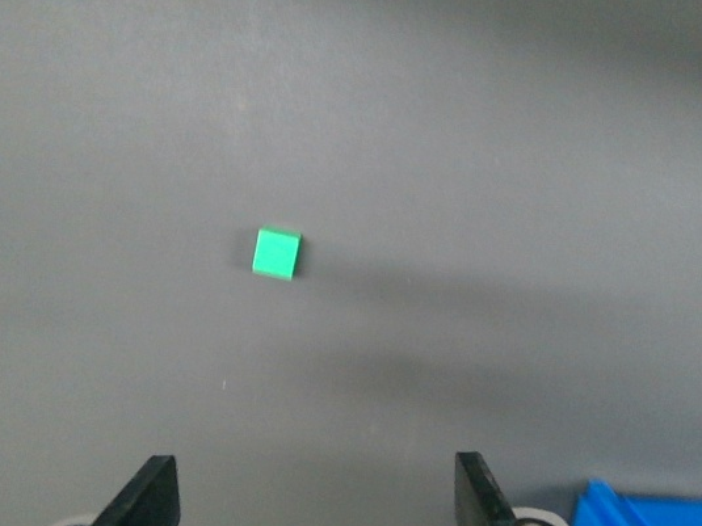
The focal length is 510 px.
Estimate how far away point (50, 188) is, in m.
0.451
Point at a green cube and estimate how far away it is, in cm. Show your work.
Pixel: (277, 245)
Endpoints: (272, 275), (280, 230)
Size in pixels = sqrt((280 - 272)^2 + (275 - 230)^2) = 46 px
Real size: about 4.0 cm
Distance = focal length * real size / size in pixels = 510 * 4.0 / 46 = 44.3 cm
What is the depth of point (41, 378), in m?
0.495
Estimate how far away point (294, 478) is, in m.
0.530
